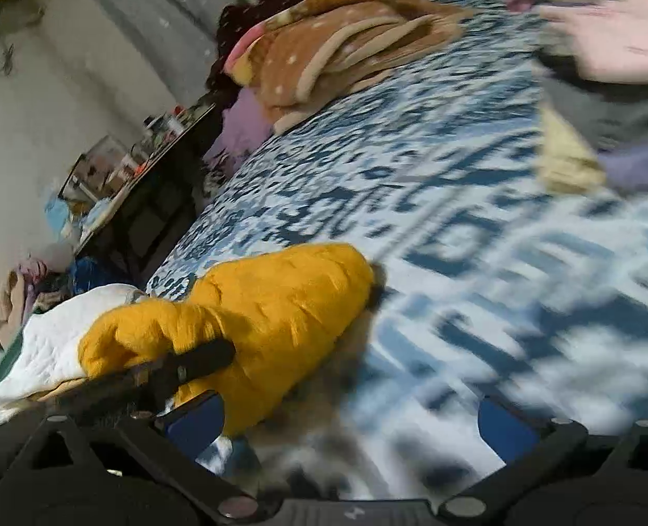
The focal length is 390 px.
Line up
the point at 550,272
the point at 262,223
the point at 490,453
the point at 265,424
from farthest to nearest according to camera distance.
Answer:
the point at 262,223 > the point at 265,424 > the point at 550,272 > the point at 490,453

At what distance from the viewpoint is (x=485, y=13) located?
0.915 metres

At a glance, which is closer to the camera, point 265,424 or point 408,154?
point 265,424

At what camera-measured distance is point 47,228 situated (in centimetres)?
142.4

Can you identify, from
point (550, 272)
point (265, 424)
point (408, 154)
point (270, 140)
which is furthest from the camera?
point (270, 140)

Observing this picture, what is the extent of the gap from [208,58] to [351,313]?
65.56 inches

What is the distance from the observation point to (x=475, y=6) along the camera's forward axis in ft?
3.371

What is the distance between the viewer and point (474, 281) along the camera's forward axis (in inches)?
10.88

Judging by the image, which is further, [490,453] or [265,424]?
[265,424]

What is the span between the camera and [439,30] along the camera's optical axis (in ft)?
2.700

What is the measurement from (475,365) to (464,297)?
0.198ft

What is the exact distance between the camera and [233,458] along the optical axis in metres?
0.296

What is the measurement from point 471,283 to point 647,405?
15.9cm

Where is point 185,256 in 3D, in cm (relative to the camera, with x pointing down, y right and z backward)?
(-2.0, -31.9, -85.8)

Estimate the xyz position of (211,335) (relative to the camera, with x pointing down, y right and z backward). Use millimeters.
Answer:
(41, -66, -218)

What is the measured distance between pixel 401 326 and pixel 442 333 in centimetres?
3.8

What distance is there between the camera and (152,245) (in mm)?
1911

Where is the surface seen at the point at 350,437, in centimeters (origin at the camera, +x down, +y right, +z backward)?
(11.8, 1.7, -24.5)

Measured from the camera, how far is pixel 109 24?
150.1cm

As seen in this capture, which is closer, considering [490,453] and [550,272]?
[490,453]

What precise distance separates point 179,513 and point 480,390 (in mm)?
204

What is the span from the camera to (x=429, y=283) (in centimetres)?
30.4

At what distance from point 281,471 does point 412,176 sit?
0.343 meters
